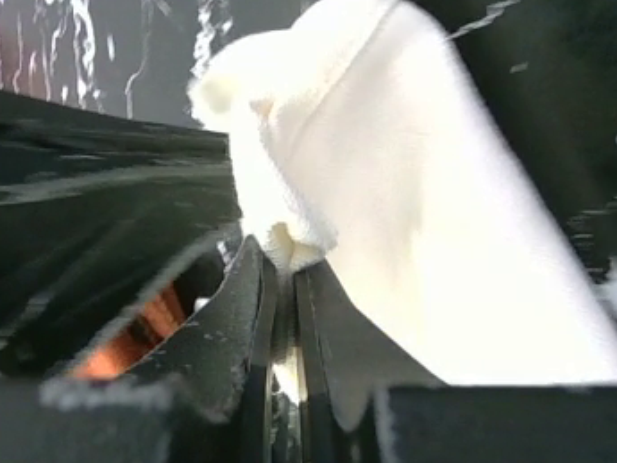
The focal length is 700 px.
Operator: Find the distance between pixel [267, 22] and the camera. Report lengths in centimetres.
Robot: 21.6
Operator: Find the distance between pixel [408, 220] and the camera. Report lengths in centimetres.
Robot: 17.8
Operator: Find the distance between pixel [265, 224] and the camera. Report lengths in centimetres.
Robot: 14.0
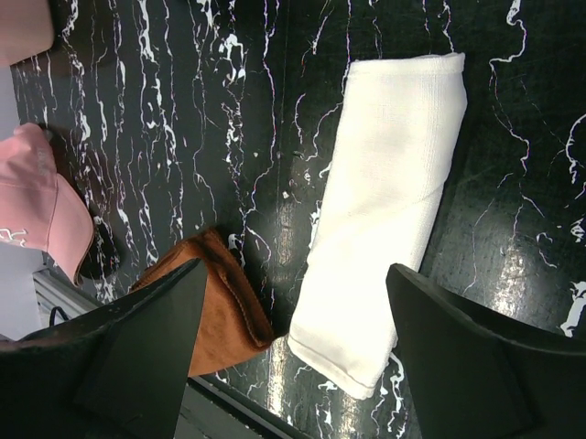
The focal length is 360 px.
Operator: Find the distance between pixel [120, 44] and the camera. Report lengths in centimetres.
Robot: 42.0
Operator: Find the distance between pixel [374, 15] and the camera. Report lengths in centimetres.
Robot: 24.8
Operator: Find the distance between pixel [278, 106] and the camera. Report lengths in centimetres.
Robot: 31.0
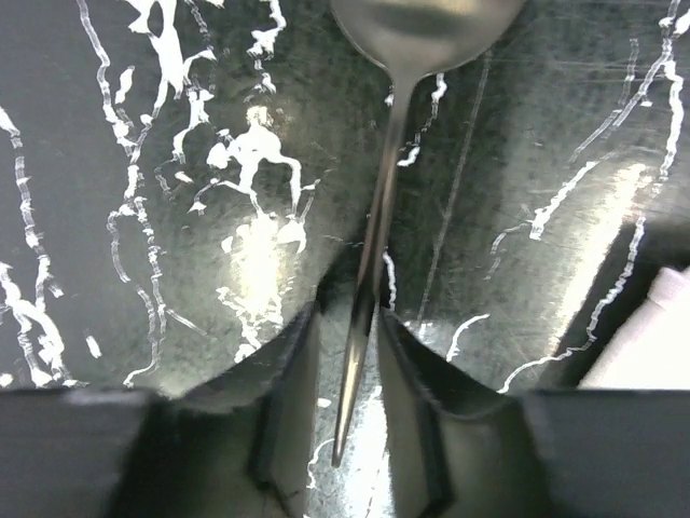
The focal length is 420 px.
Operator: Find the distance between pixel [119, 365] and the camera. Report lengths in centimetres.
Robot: 18.3
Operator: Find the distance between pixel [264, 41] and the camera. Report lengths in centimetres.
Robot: 12.0
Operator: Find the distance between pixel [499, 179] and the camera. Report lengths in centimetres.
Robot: 12.6
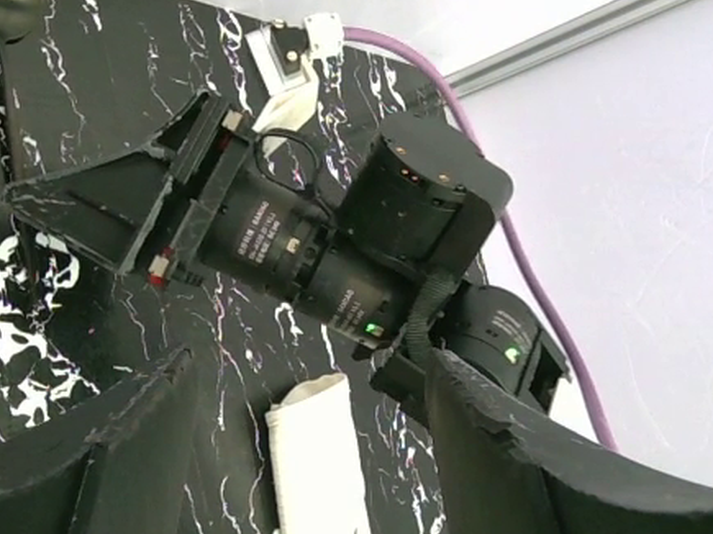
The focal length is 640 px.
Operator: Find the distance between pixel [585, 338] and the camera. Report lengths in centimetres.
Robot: 81.9
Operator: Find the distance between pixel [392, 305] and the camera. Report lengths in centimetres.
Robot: 32.5
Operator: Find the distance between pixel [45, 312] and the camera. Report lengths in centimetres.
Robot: 34.9
